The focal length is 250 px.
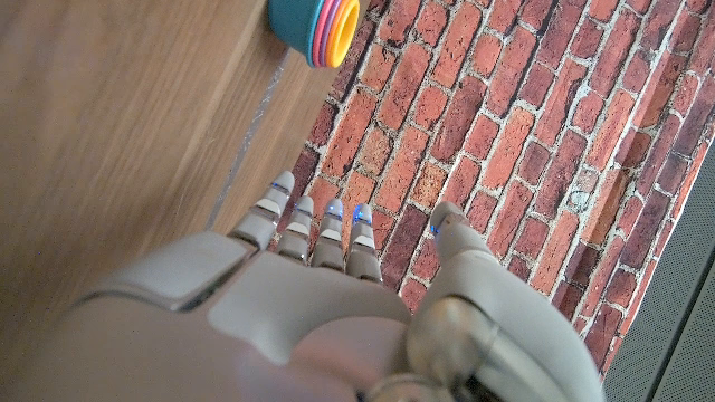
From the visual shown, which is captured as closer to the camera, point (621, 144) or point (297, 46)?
point (297, 46)

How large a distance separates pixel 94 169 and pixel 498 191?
2.092ft

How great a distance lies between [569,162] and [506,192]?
0.17m

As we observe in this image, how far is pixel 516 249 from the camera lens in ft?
1.91

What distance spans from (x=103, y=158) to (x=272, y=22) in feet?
0.54

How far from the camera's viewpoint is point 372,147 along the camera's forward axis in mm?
552

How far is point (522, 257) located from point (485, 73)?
40.2cm

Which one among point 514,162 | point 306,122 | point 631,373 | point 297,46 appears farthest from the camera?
point 631,373

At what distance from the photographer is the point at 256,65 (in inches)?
9.16

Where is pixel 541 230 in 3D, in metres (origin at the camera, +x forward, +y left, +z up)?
(0.586, -0.423, -0.045)

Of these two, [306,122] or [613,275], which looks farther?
[613,275]

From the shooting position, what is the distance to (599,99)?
22.90 inches

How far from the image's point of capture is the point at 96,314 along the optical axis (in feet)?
0.16

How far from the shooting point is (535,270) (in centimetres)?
59.0

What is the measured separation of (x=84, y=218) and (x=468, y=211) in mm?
590

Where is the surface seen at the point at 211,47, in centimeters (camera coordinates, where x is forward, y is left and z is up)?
(17.0, 10.3, 10.3)

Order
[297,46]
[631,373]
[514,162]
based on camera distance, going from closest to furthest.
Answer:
[297,46] < [514,162] < [631,373]

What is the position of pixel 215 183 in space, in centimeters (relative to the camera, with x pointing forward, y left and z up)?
(25.5, 15.1, 2.5)

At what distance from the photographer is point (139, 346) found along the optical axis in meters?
0.05

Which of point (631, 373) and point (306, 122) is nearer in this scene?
point (306, 122)

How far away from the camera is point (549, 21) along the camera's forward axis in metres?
0.57

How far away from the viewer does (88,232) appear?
14.4cm

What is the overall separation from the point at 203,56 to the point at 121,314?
174mm
